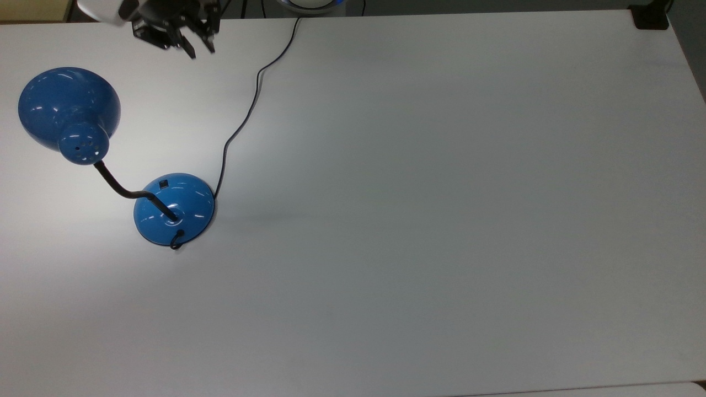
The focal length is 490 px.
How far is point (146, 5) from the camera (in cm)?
63.4
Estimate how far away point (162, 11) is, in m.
0.65
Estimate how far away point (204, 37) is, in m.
0.75
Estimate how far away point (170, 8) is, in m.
0.65
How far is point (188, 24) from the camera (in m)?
0.71
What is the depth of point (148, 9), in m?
0.64
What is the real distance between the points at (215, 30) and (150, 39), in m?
0.10
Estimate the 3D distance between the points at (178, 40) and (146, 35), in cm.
4.6
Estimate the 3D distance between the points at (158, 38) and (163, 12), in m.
0.09
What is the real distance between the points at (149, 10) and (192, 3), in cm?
6.4
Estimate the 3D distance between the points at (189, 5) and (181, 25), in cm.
4.2
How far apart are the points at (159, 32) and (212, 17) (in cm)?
9.2
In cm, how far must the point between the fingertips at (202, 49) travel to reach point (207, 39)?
3.5
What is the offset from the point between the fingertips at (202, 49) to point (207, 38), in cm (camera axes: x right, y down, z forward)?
1.8, -0.8, -3.0
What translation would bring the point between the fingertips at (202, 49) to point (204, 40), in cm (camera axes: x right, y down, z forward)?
1.5, -0.4, -3.4
